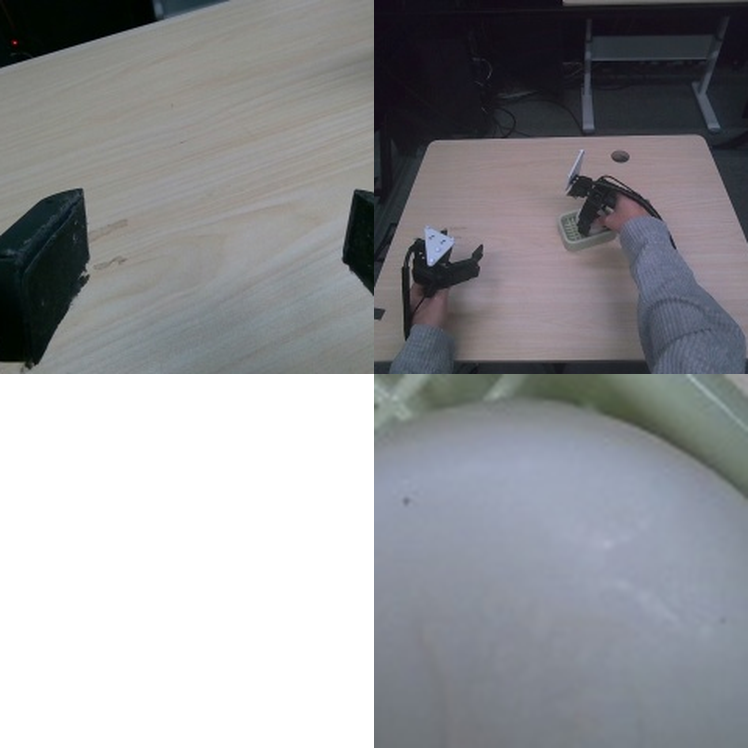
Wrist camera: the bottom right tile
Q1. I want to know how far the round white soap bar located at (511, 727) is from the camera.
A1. It's roughly 68 mm from the lens.

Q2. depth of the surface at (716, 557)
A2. Maybe 73 mm.

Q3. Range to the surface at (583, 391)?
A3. Somewhere near 112 mm.

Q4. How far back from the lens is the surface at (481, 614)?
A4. About 67 mm from the camera.

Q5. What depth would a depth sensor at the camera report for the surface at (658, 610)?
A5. Around 70 mm.

